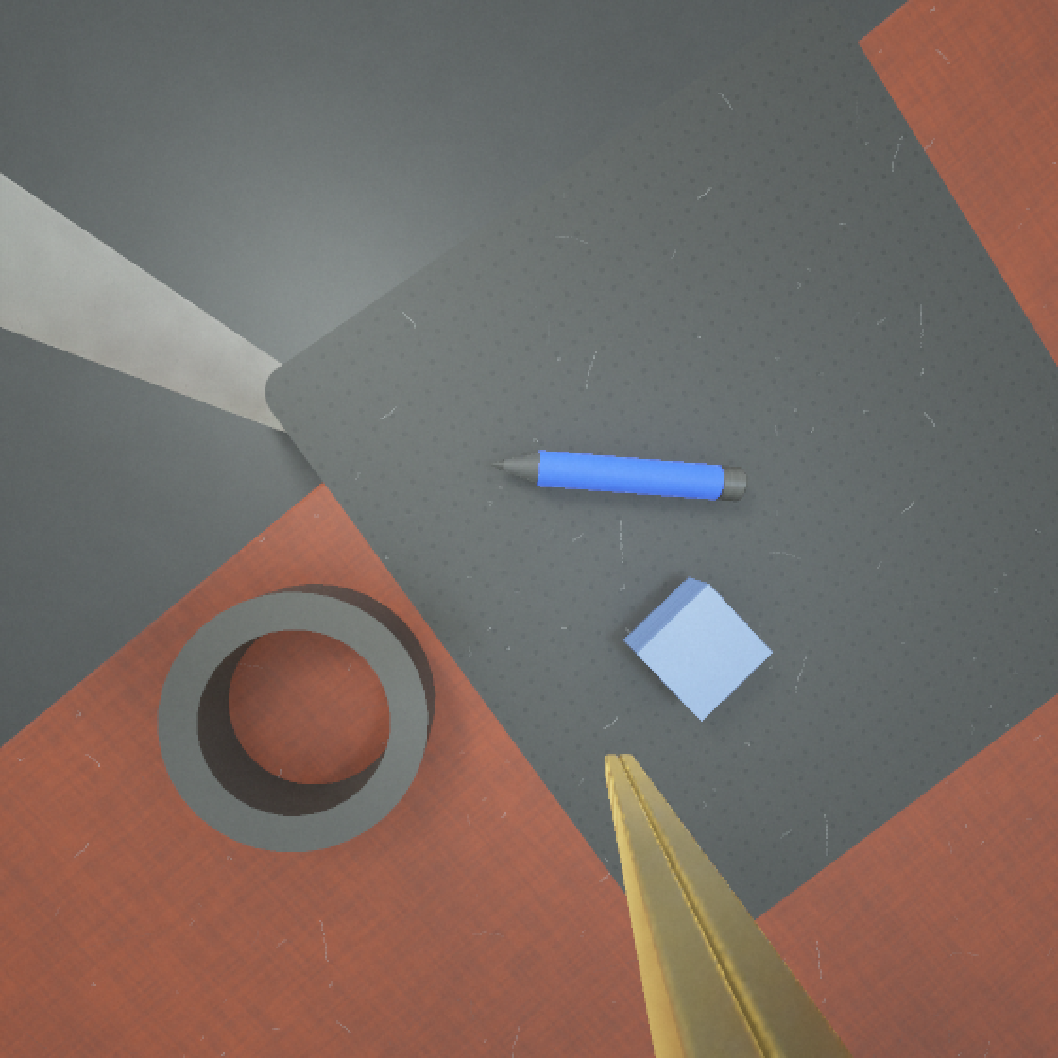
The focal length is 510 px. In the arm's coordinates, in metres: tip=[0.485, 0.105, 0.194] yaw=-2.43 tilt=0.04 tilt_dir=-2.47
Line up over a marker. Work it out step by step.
Marker: at (630, 475)
Going straight down, the gripper lands at: (564, 648)
Gap right in the picture ≈ 0.028 m
Gap up in the picture ≈ 0.078 m
Picture right, in the arm's axes = (cos(yaw), sin(yaw)) = (cos(-2.43), sin(-2.43)) = (-0.757, -0.653)
Picture up, in the arm's axes = (-sin(yaw), cos(yaw)) = (0.653, -0.757)
Move = gap right × picture right + gap up × picture up = 0.028 × (-0.757, -0.653) + 0.078 × (0.653, -0.757) = (0.030, -0.077) m
Target = tip + move = (0.485, 0.105) + (0.030, -0.077) = (0.515, 0.028) m
Length of the move = √(0.030² + (-0.077)²) = 0.083 m
Lined up to begin with (within 0.02 m)? 0.083 ≥ 0.02, so no
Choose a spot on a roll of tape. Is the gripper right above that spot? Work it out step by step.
Roll of tape: at (238, 779)
Going straight down, the gripper lands at: (564, 648)
Gap right in the picture ≈ -0.139 m
Gap up in the picture ≈ -0.046 m
Picture right, in the arm's axes = (cos(yaw), sin(yaw)) = (cos(-2.43), sin(-2.43)) = (-0.757, -0.653)
Picture up, in the arm's axes = (-sin(yaw), cos(yaw)) = (0.653, -0.757)
Move = gap right × picture right + gap up × picture up = -0.139 × (-0.757, -0.653) + (-0.046) × (0.653, -0.757) = (0.075, 0.126) m
Target = tip + move = (0.485, 0.105) + (0.075, 0.126) = (0.560, 0.231) m
Length of the move = √(0.075² + 0.126²) = 0.147 m
Lined up (within 0.02 m)? 0.147 ≥ 0.02, so no
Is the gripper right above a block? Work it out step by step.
Block: at (698, 647)
Going straight down, the gripper lands at: (564, 648)
Gap right in the picture ≈ 0.054 m
Gap up in the picture ≈ 0.005 m
Picture right, in the arm's axes = (cos(yaw), sin(yaw)) = (cos(-2.43), sin(-2.43)) = (-0.757, -0.653)
Picture up, in the arm's axes = (-sin(yaw), cos(yaw)) = (0.653, -0.757)
Move = gap right × picture right + gap up × picture up = 0.054 × (-0.757, -0.653) + 0.005 × (0.653, -0.757) = (-0.038, -0.039) m
Target = tip + move = (0.485, 0.105) + (-0.038, -0.039) = (0.447, 0.066) m
Length of the move = √((-0.038)² + (-0.039)²) = 0.054 m
Lined up (within 0.02 m)? 0.054 ≥ 0.02, so no
